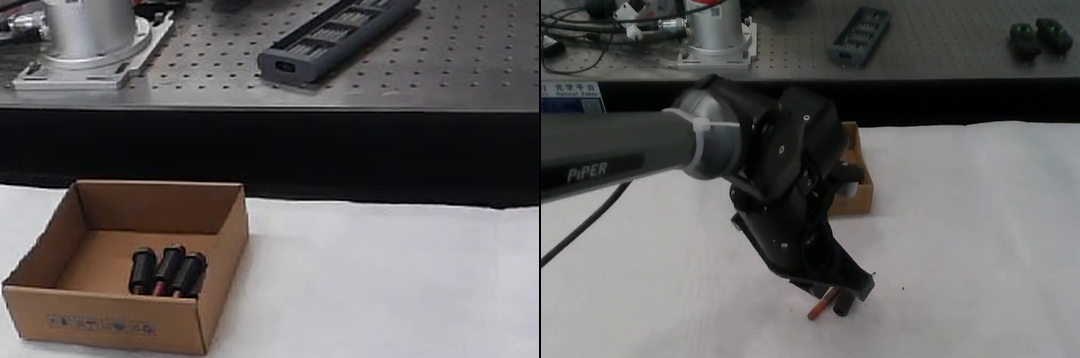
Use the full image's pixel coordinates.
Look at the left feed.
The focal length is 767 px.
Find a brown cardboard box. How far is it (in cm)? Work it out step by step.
Position in the image: (103, 323)
Opposite edges: (26, 254), (236, 271)
Size in the image = sqrt((236 - 26)^2 + (271 - 254)^2) = 211 px
Real size ≈ 16.0 cm
Depth = focal length * real size / size in the image = 767 * 16.0 / 211 = 58.2 cm
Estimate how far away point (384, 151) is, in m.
0.676
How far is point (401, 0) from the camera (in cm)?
76.8
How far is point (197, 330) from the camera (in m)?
0.518
